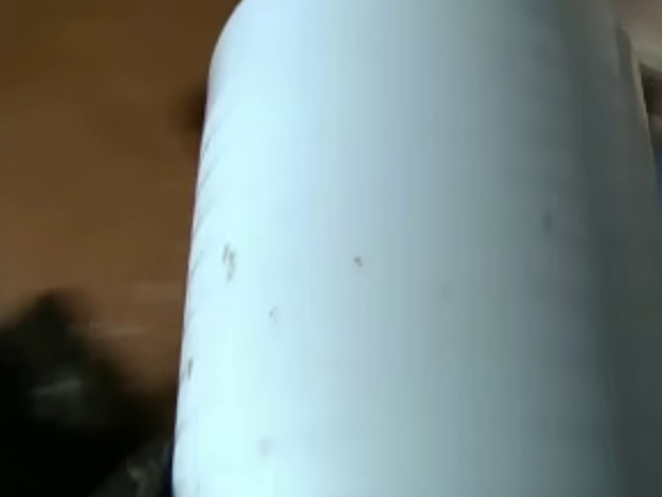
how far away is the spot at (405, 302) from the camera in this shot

Around 7.5cm.

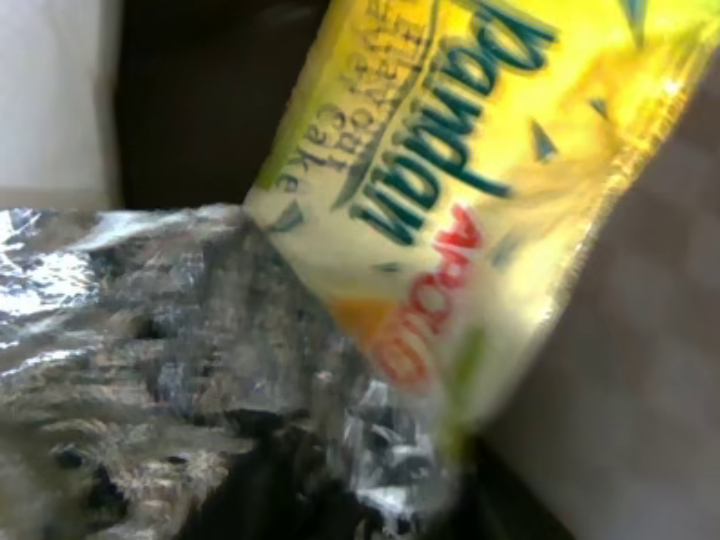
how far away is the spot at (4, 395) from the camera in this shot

Around 8.7cm.

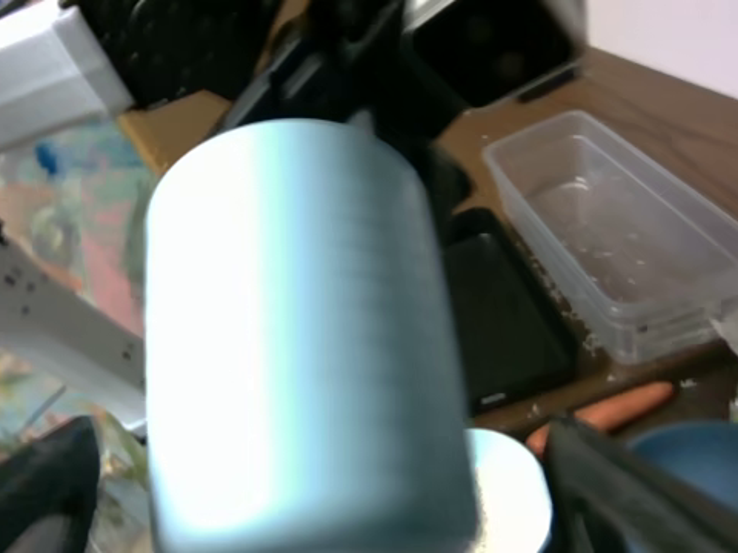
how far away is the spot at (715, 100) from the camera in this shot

Around 72.1cm.

